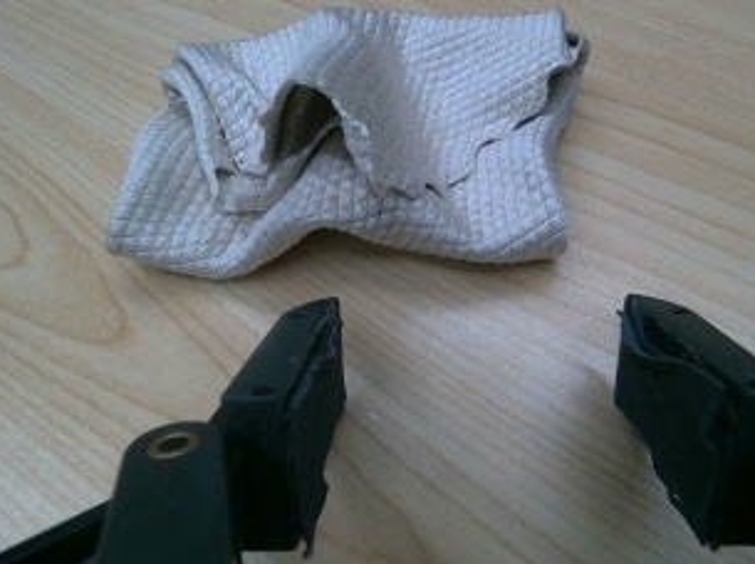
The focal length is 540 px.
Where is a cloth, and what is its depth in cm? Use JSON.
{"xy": [355, 137], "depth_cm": 8.8}
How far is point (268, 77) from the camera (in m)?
0.141
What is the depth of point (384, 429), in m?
0.104
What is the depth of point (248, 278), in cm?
12.3
